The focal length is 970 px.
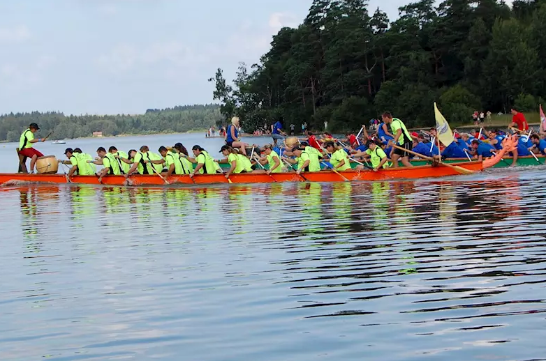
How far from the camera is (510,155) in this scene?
30.1m

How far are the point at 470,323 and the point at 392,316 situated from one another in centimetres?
89

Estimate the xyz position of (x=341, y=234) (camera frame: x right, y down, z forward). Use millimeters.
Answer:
(1213, 964, 17284)

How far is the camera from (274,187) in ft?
96.6

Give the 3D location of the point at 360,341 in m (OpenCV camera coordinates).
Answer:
(0.80, 1.46, 8.85)

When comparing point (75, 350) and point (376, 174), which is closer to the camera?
point (75, 350)

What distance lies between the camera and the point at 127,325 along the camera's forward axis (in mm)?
10307

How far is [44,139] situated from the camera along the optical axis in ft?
131

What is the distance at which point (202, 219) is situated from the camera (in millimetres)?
21465

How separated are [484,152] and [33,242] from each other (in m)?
16.1

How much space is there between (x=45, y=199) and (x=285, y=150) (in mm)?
8145

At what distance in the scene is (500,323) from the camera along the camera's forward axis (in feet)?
30.3

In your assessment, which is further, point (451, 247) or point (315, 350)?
point (451, 247)

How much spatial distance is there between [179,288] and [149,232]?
7076 millimetres

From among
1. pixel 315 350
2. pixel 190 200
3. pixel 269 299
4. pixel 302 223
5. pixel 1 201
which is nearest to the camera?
pixel 315 350

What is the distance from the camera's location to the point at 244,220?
67.7ft

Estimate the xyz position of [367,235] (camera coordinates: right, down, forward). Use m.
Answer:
(1.65, 0.96, 16.93)

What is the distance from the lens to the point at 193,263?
14.7 metres

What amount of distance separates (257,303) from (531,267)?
3696mm

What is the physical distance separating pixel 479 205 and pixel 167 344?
12791mm

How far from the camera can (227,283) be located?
1256 cm

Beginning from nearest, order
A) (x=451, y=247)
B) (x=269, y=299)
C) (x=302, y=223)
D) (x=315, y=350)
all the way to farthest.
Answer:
(x=315, y=350) < (x=269, y=299) < (x=451, y=247) < (x=302, y=223)

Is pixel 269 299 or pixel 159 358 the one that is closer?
pixel 159 358
